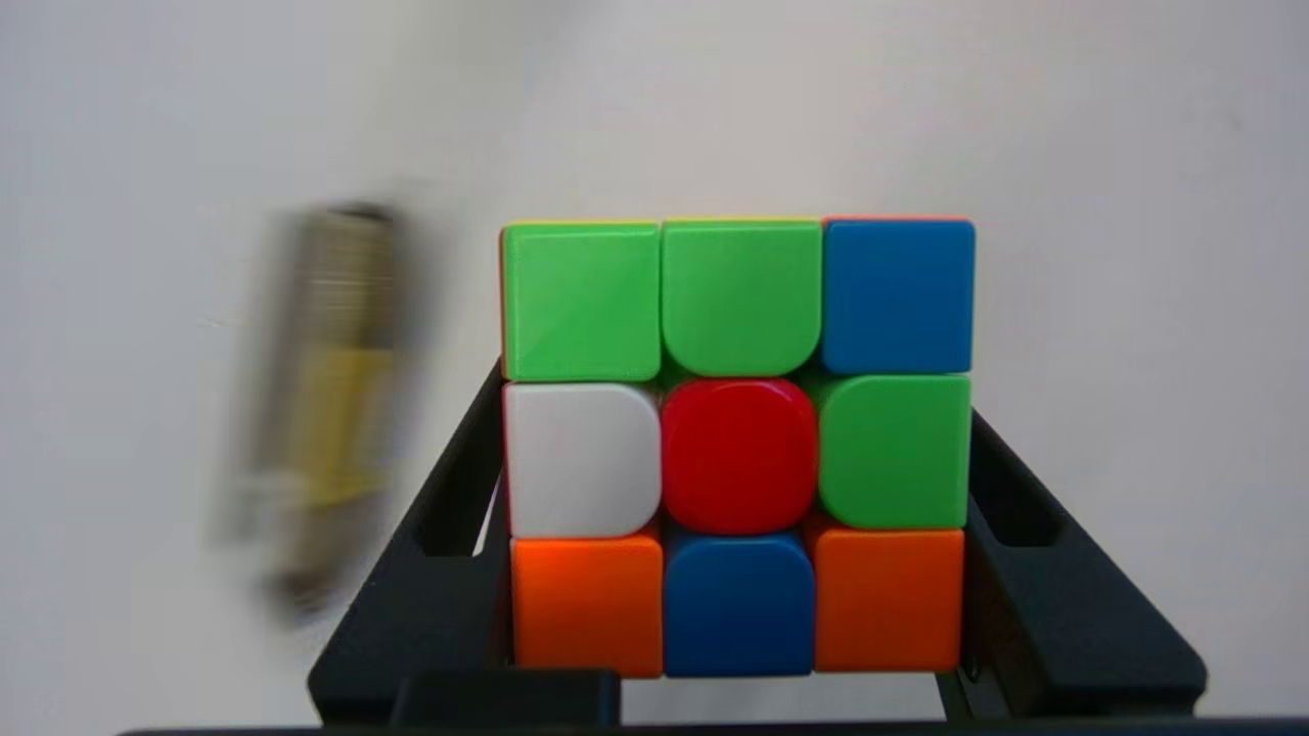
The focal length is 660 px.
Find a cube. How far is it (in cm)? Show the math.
Position in the image: (739, 448)
Edge pixels: (738, 378), (738, 534)
Apparent size = 534 - 378 = 156 px
True size ≈ 2.0 cm
Depth = focal length × true size / apparent size = 660 × 2.0 / 156 = 8.5 cm
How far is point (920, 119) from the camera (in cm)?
19.0
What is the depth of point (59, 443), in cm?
23.0
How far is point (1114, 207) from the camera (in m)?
0.182
